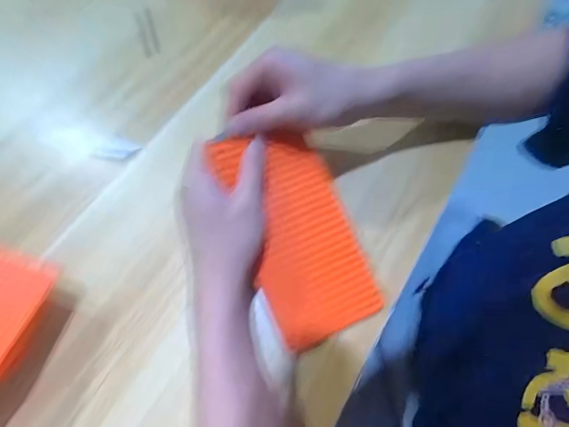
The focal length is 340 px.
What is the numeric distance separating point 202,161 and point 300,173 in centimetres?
9.0

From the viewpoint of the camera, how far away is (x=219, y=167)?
0.29m

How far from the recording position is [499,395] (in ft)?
1.09

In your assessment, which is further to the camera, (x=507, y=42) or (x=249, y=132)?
(x=507, y=42)

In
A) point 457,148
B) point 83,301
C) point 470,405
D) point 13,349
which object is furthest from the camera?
point 457,148

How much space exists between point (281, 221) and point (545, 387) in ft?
0.74

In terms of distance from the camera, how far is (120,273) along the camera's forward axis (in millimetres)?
391

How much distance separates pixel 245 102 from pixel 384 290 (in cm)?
21.3

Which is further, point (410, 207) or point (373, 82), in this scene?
point (410, 207)

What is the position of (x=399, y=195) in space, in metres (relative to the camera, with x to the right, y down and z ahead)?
(0.127, -0.019, 0.370)

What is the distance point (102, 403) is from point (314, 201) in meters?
0.25

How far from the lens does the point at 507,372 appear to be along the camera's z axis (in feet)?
1.09

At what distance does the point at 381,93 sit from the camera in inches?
11.98

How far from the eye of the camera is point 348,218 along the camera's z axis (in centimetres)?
31.2

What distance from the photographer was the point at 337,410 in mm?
280

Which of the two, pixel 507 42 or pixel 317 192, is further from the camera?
pixel 507 42

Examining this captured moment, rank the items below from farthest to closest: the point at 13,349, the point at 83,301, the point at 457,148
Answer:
the point at 457,148
the point at 83,301
the point at 13,349

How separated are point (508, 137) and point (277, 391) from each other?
0.37 meters

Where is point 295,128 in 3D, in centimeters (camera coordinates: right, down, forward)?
(1.0, -7.6, 30.5)

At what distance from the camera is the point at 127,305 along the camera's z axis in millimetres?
304

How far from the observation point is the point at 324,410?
0.28 m

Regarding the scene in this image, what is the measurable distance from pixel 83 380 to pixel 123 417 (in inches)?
1.94

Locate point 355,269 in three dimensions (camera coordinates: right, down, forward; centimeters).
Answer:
(6.4, 5.1, 30.7)
